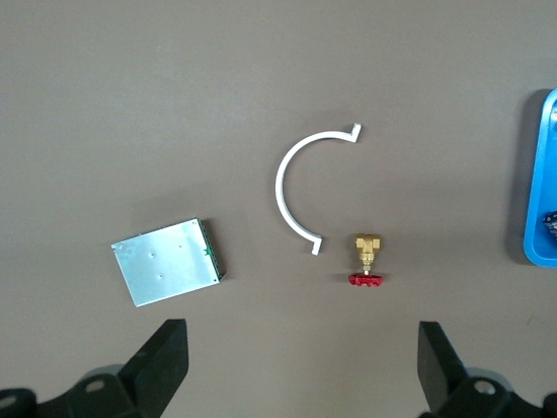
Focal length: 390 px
How far left or right should I steer the arm to line up with the white curved plastic clip (inches)? right 0.6 inches
would 8.3 inches of forward travel leave the gripper short of the white curved plastic clip
Return a boolean. true
